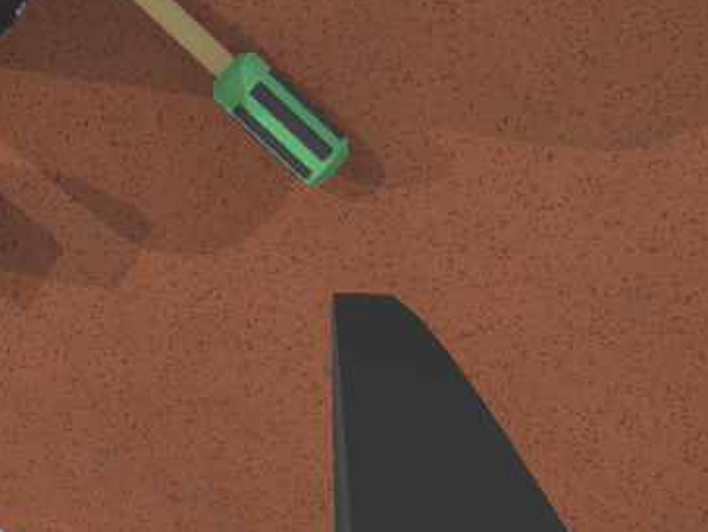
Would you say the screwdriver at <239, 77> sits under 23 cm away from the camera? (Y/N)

N.

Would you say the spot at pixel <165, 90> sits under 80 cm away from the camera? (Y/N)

Y.

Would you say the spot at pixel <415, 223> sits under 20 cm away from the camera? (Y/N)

N.

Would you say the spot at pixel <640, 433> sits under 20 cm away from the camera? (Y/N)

N.

